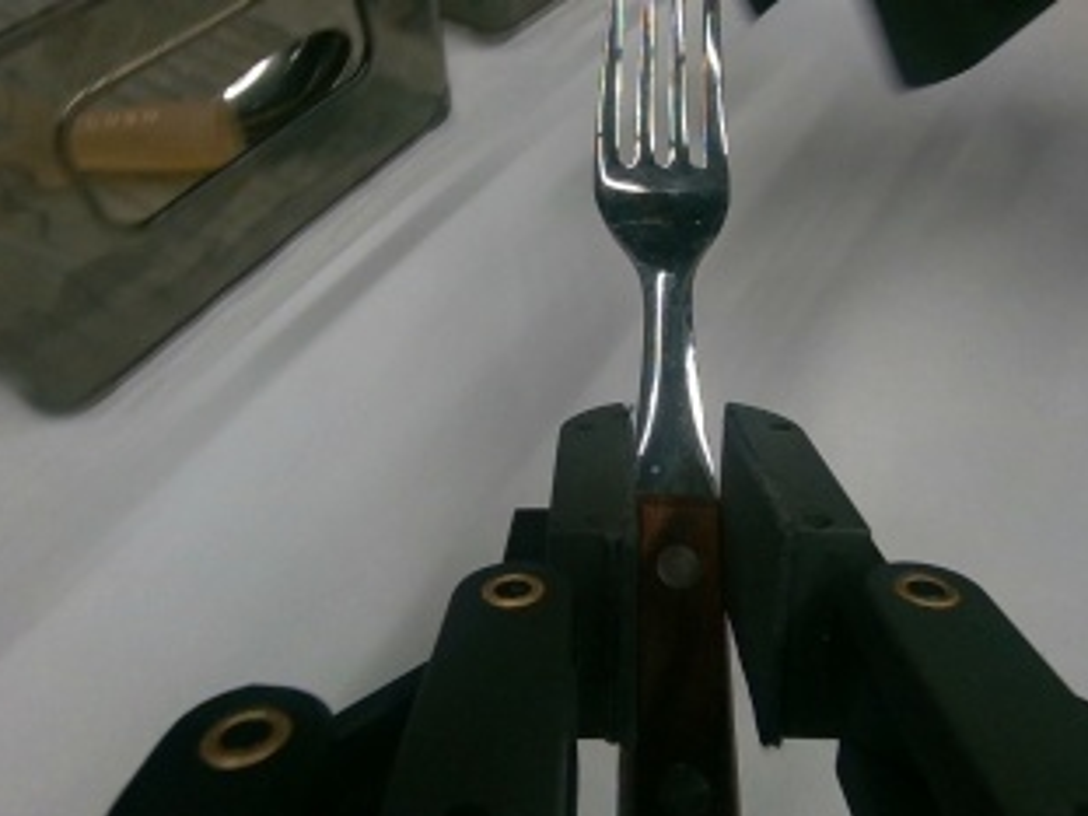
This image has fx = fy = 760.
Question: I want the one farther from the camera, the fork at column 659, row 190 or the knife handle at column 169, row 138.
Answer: The knife handle.

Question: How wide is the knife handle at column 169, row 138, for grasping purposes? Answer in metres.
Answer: 0.014 m.

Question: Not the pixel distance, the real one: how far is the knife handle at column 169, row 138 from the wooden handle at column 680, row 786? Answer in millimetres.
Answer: 170 mm.

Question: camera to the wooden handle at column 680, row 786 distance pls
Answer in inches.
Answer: 3.0 in.

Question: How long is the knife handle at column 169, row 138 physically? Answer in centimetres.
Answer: 3.9 cm.

